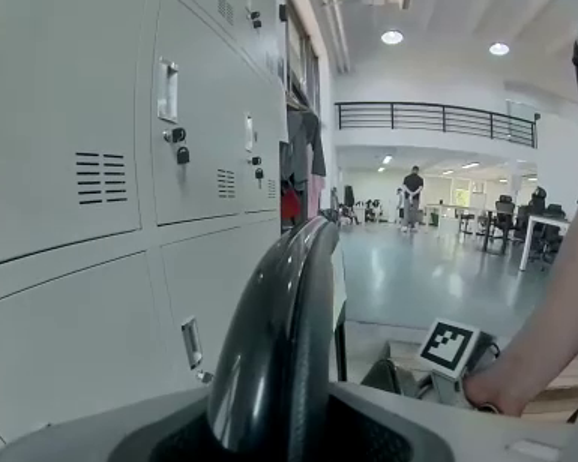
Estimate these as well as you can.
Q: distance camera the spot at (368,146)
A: 6.32 m
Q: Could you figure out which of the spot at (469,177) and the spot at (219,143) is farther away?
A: The spot at (469,177)
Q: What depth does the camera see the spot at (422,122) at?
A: 5.76 m
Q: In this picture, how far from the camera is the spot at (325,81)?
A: 5.43 m
